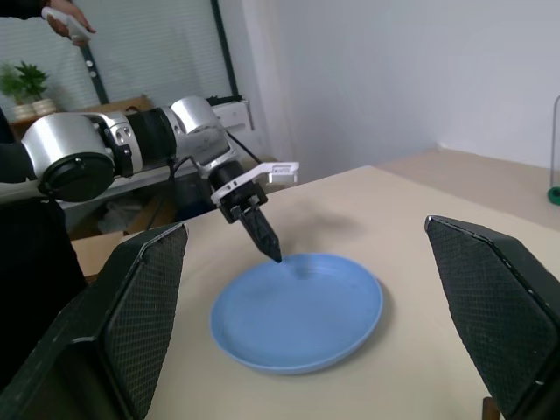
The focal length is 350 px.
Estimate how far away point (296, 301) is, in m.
0.400
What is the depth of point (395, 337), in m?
0.327
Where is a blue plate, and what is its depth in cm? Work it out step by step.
Location: (292, 317)
Opposite edges: (212, 335), (381, 293)
Size in pixels = √((381 - 212)² + (335 - 293)²) = 174 px
True size ≈ 17.9 cm
Distance = focal length × true size / size in pixels = 350 × 17.9 / 174 = 36.0 cm
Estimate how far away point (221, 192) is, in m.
0.441
